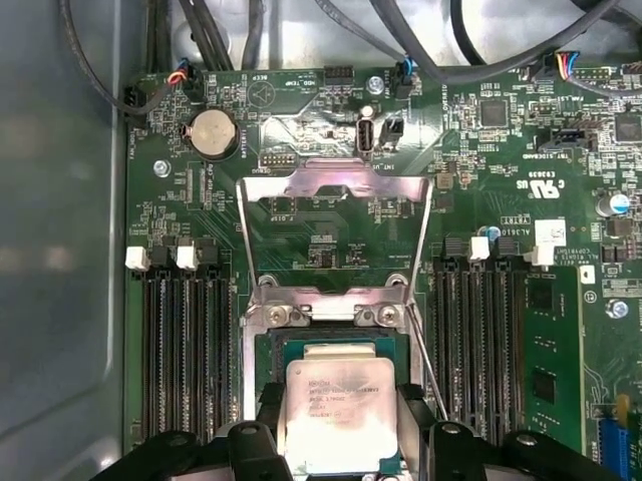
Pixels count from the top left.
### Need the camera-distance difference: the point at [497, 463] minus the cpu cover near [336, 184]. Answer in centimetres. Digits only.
-7.2

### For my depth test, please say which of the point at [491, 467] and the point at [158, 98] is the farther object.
point at [158, 98]

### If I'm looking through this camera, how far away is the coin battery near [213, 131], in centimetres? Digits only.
17.0

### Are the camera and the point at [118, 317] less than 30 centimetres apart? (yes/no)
Yes

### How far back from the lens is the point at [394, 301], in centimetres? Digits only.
16.4

